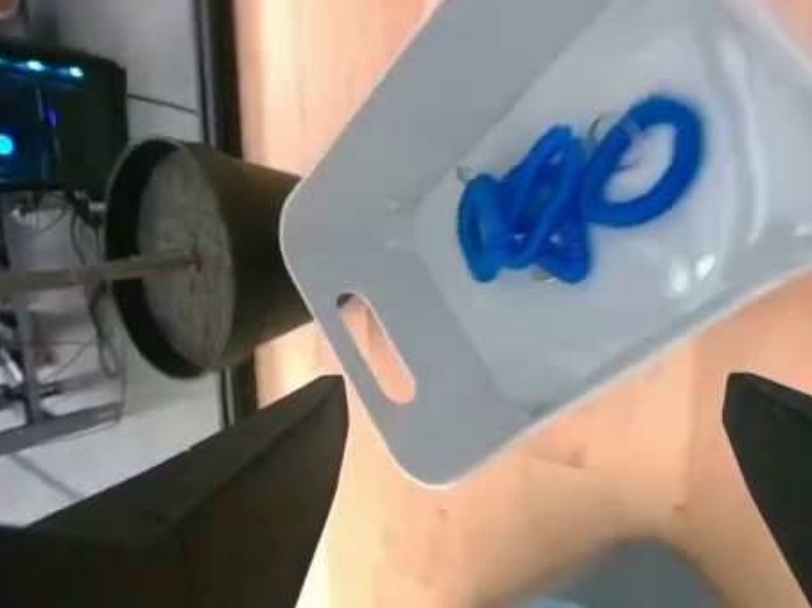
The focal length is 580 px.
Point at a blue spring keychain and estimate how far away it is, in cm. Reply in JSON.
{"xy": [526, 214], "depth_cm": 25.1}
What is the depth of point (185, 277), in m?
0.29
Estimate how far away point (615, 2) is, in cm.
23.0
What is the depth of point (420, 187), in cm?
29.2
